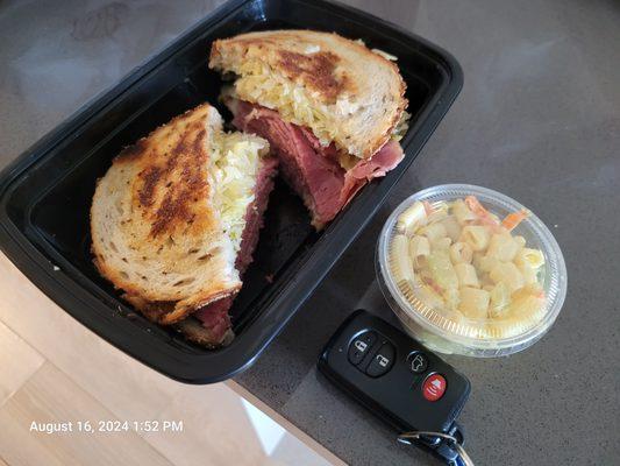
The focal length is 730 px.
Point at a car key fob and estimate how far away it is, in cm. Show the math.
Pixel: (394, 375)
Edge pixels: (332, 337), (457, 415)
Span in the image = √((457 - 332)² + (415 - 337)²) = 147 px
Real span ≈ 6.6 cm
Depth = focal length × real span / span in the image = 730 × 6.6 / 147 = 32.8 cm
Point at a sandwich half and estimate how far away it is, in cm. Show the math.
Pixel: (184, 220)
Edge pixels: (163, 323), (205, 104)
Span in the image = √((205 - 163)² + (323 - 104)²) = 223 px
Real span ≈ 11.0 cm
Depth = focal length × real span / span in the image = 730 × 11.0 / 223 = 36.0 cm
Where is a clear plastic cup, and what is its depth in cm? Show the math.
Pixel: (464, 326)
Edge pixels: (378, 275), (564, 294)
Span in the image = √((564 - 378)² + (294 - 275)²) = 187 px
Real span ≈ 8.5 cm
Depth = focal length × real span / span in the image = 730 × 8.5 / 187 = 33.2 cm
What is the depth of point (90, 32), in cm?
49.4
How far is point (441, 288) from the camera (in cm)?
33.1
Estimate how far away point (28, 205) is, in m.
0.347
